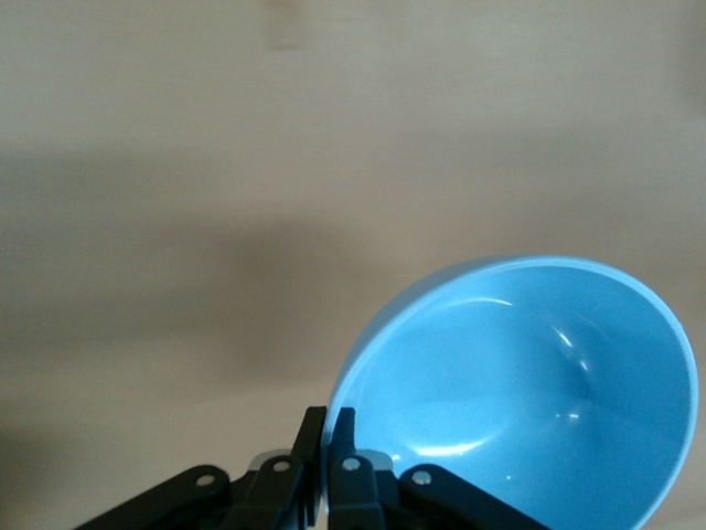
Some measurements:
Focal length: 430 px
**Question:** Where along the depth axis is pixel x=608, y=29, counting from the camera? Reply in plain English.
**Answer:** Roughly 0.321 metres.

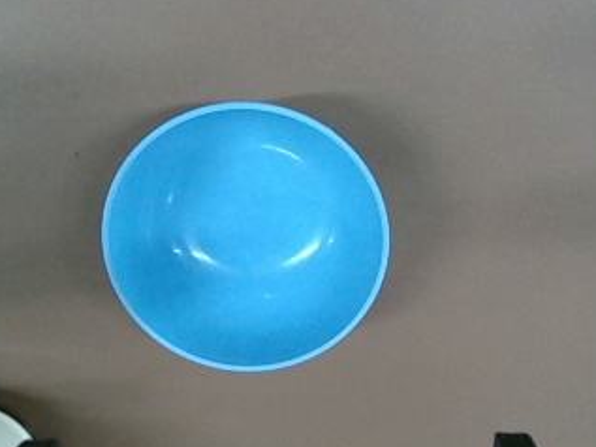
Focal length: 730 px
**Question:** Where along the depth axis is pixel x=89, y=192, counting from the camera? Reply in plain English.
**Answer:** Roughly 0.397 metres.

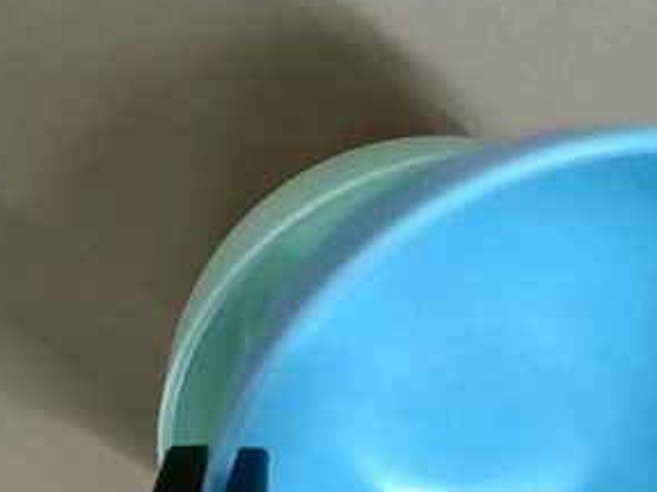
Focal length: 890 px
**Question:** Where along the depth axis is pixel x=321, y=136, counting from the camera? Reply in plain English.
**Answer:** Roughly 0.234 metres.

